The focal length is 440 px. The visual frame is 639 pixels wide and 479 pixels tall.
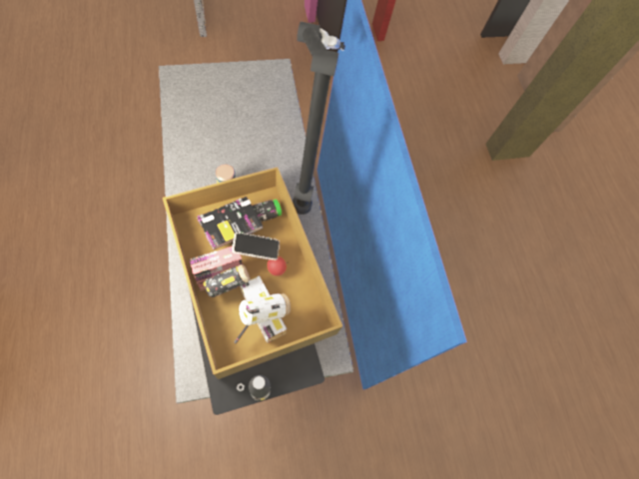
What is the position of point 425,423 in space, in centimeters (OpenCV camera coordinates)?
(54.5, 94.4, 225.5)

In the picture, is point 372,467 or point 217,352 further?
point 372,467

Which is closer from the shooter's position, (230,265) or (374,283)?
(230,265)

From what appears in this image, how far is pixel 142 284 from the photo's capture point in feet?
7.848

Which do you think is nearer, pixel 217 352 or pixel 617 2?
pixel 217 352

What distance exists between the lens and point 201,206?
157.3 cm

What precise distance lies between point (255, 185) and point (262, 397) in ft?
2.405

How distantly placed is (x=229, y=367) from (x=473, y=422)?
5.198 ft

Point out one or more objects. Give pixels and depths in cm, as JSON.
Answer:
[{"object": "phone", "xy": [256, 245], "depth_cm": 143.7}, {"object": "bottle", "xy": [260, 387], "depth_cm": 113.8}, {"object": "jar", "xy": [268, 210], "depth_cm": 153.2}]

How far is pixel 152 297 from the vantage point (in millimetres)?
2369

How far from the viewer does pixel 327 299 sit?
1386 millimetres

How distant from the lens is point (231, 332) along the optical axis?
141.2 cm

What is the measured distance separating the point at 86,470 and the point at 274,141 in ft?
5.653

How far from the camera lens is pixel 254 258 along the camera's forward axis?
152.2cm

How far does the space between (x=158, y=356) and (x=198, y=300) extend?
99.8 centimetres

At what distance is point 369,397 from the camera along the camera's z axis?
2278mm

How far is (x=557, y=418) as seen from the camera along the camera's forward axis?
233.4 centimetres

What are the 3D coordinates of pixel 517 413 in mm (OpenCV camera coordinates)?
(1046, 920, 2323)
